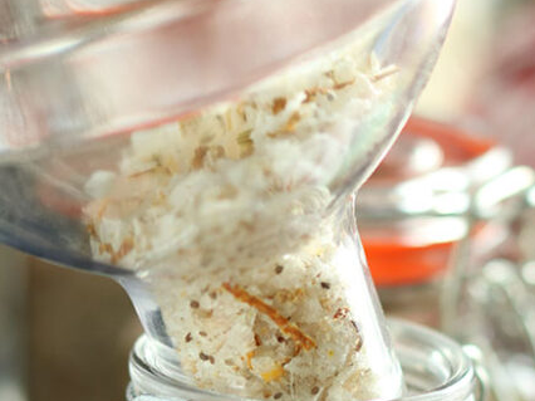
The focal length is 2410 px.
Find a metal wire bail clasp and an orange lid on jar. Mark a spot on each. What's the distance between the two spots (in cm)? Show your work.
Metal wire bail clasp: at (531, 335), depth ≈ 35.3 cm
Orange lid on jar: at (425, 200), depth ≈ 33.9 cm
Gap across the image ≈ 2.4 cm
Depth gap = 35.3 - 33.9 = 1.4 cm
Total distance = sqrt(gap across the image^2 + depth gap^2) = sqrt(2.4^2 + 1.4^2) = 2.8 cm
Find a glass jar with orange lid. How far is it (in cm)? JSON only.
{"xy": [501, 312], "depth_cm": 36.5}
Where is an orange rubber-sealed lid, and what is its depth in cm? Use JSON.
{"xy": [411, 248], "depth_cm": 34.0}
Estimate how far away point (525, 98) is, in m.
0.41
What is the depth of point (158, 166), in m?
0.26
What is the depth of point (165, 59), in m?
0.25
